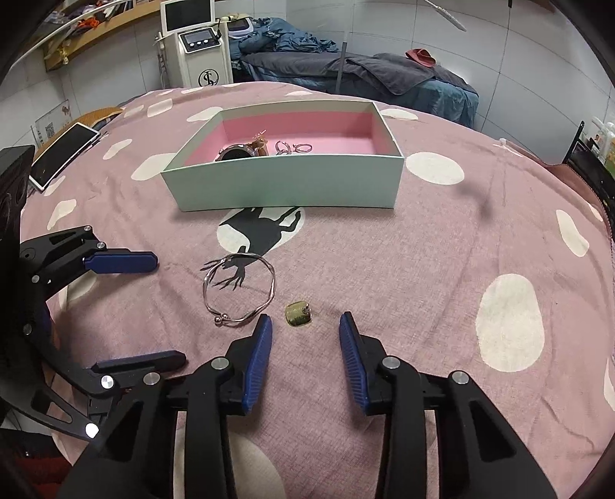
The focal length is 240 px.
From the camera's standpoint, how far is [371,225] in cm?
17.2

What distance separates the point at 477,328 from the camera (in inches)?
4.25

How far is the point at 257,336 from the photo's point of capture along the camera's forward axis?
100 millimetres

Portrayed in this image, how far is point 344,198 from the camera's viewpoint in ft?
0.592

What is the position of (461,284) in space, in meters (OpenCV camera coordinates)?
(0.100, 0.017, 0.129)

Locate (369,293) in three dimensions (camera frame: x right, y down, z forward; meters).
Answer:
(0.037, 0.020, 0.135)

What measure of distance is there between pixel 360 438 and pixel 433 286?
98mm

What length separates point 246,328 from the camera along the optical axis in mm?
126

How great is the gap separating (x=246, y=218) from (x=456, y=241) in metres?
0.168

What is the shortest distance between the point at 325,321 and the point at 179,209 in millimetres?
176

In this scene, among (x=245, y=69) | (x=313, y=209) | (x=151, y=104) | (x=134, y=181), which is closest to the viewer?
(x=313, y=209)

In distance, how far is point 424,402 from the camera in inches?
2.49

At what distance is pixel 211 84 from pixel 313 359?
5.187 ft

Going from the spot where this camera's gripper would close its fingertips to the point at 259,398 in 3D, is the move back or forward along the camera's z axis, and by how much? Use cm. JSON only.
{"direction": "back", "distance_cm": 3.0}

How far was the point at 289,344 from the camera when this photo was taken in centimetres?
11.8

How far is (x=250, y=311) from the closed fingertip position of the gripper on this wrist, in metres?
0.035

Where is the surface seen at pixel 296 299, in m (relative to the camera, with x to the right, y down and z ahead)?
(-0.006, 0.024, 0.135)

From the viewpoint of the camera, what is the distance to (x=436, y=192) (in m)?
0.191

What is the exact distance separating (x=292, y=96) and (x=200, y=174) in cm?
32.5

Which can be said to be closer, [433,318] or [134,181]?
[433,318]

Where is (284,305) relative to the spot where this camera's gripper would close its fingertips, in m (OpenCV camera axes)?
(-0.014, -0.010, 0.004)

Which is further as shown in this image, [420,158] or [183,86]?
[183,86]

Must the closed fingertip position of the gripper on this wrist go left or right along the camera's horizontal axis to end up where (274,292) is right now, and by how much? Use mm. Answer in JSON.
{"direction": "left", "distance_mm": 21}

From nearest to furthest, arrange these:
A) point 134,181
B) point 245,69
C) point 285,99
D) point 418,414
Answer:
point 418,414 < point 134,181 < point 285,99 < point 245,69

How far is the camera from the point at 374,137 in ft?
0.792

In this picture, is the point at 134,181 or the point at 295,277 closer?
the point at 295,277

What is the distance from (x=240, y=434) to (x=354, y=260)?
0.123 meters
